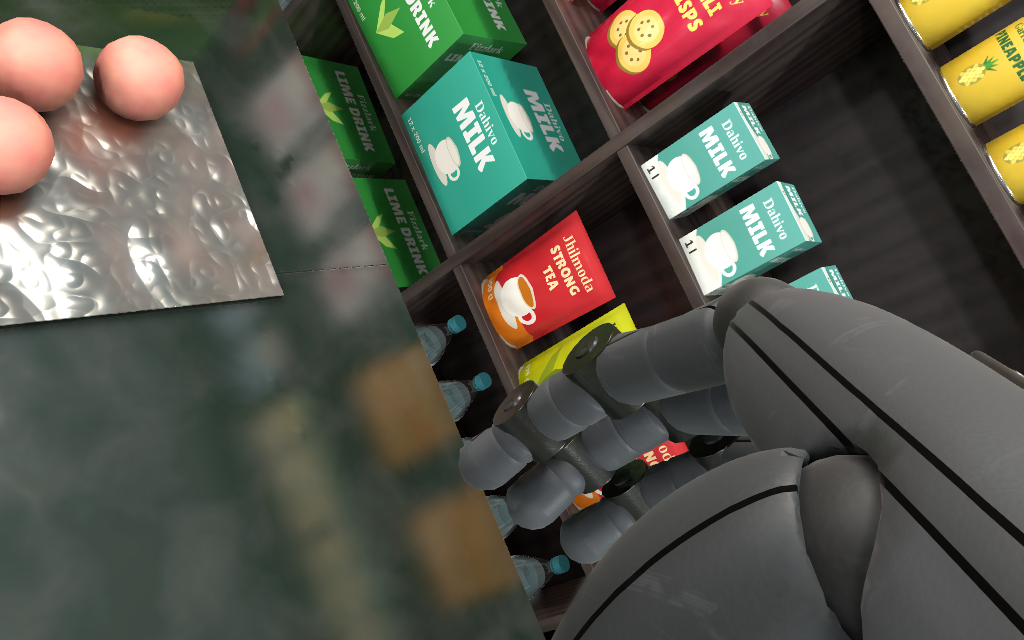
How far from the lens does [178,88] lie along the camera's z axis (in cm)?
47.2

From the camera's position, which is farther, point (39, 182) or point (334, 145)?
point (334, 145)

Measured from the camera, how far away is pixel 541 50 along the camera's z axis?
1694 mm

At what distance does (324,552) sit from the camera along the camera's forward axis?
1.480 feet

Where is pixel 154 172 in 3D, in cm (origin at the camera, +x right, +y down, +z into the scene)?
(-20.7, -8.5, 47.6)

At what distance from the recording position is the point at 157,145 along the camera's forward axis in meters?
0.486

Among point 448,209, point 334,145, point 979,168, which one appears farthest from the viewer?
point 448,209

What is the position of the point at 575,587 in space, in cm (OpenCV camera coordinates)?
(12.9, 54.4, 167.5)

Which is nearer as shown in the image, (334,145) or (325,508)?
(325,508)

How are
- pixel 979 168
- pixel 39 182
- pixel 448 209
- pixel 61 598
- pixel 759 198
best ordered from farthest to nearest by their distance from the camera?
pixel 448 209, pixel 759 198, pixel 979 168, pixel 39 182, pixel 61 598

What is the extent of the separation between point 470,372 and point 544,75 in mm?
682

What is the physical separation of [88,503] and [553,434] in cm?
30.3

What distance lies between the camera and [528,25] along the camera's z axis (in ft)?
5.598

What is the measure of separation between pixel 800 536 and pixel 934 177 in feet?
4.524

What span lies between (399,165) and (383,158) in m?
0.147

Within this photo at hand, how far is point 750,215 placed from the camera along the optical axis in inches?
46.10

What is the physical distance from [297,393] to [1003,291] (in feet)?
3.775

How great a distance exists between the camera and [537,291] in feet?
4.694

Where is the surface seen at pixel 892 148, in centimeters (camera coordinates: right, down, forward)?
(60.5, -27.3, 130.9)

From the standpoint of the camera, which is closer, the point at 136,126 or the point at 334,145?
the point at 136,126

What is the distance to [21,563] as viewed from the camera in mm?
348

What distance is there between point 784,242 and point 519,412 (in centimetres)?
105.7

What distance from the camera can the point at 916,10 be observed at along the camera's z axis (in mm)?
1012
